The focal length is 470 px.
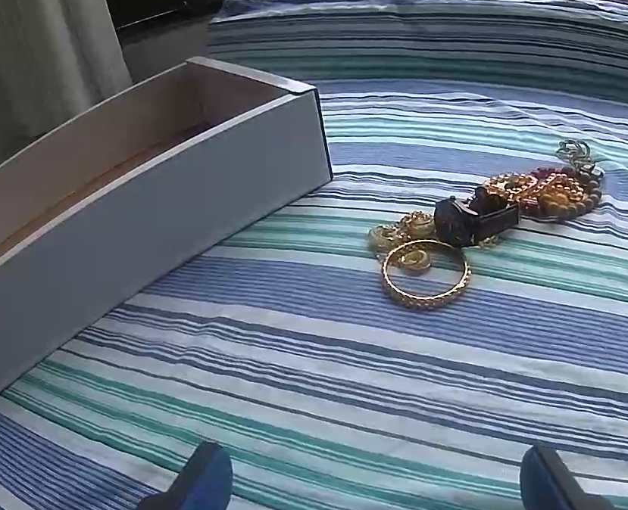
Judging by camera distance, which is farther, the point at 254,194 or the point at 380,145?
the point at 380,145

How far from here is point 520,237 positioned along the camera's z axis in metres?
0.35

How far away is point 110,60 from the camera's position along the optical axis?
2.741 feet

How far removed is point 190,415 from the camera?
0.28 m

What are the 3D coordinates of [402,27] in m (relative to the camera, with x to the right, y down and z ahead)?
(0.120, -0.345, 0.630)

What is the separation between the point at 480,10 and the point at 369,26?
168 mm

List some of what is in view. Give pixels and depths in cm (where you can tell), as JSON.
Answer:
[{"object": "gold bangle", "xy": [424, 274]}, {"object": "dark watch", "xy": [463, 222], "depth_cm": 33.4}]

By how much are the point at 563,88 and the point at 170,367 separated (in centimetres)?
60.8

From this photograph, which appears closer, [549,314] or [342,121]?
[549,314]

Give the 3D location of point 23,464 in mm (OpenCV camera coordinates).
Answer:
(-227, 146, 277)

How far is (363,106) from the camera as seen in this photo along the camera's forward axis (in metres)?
0.60

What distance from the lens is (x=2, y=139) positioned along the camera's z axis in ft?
3.16

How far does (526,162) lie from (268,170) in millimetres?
256

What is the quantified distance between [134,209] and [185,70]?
1.120 ft

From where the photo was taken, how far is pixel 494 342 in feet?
0.92

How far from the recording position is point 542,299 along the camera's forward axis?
0.30 meters

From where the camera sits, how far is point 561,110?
515 mm

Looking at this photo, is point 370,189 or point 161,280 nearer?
point 161,280
